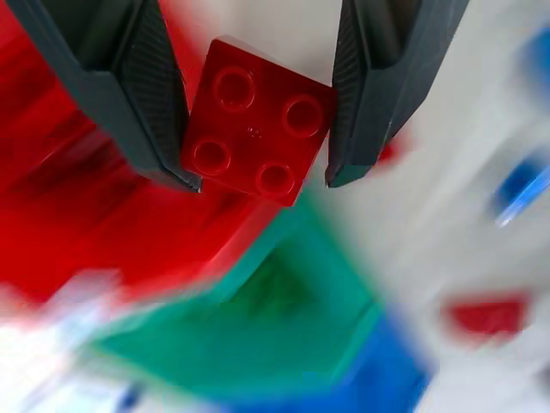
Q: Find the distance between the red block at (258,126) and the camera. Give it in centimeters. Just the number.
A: 8.0
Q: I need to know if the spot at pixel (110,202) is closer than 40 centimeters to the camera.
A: Yes.
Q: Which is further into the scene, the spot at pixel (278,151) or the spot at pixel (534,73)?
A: spot at pixel (534,73)
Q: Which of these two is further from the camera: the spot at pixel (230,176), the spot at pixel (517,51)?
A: spot at pixel (517,51)
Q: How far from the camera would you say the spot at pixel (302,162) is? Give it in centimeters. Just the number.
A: 8.4
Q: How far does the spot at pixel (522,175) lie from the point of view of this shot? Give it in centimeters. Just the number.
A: 17.9
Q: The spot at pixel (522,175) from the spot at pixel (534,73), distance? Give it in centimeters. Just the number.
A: 5.2
